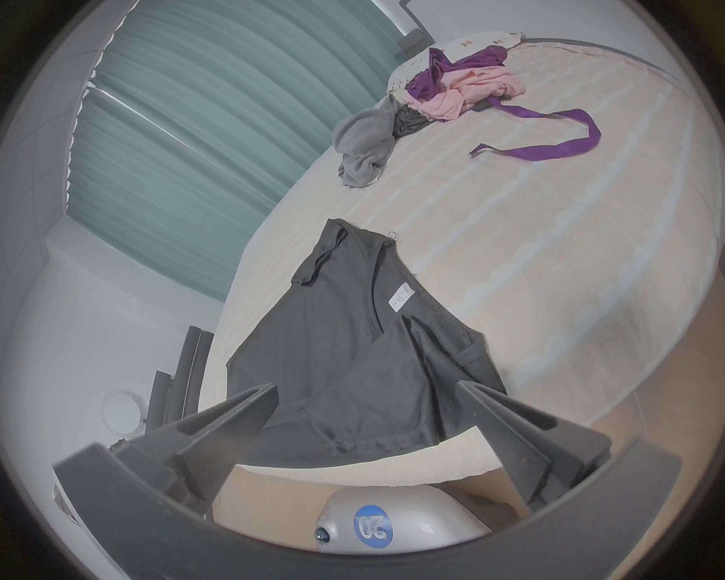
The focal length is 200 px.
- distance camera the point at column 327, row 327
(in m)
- ~0.286 m
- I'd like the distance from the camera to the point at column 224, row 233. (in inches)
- ~65.8 in
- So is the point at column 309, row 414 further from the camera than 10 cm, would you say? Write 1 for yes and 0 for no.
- 1
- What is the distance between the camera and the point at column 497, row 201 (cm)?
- ~18.3 cm
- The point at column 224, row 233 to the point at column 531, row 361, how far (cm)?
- ~225.5 cm
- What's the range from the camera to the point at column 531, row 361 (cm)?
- ~11.3 cm
